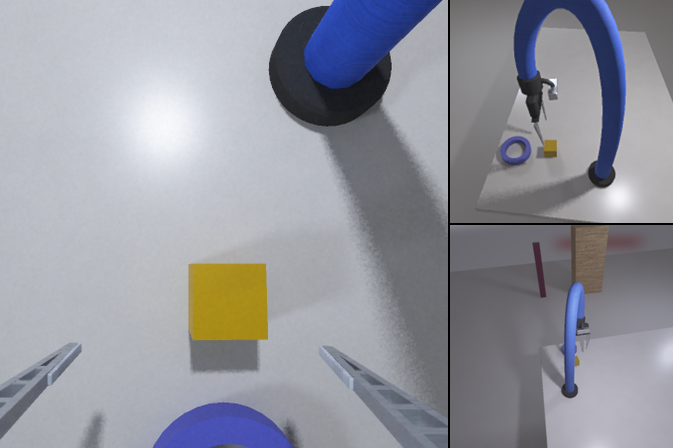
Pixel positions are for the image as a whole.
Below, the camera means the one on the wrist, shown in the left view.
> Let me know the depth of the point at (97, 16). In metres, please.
0.270 m.
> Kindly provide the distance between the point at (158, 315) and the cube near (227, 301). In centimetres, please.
6.3 cm.
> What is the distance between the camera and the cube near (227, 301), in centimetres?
21.4 cm.
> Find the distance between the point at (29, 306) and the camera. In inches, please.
9.3 in.
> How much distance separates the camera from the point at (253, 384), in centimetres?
25.4 cm.
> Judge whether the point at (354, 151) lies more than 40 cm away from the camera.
No.
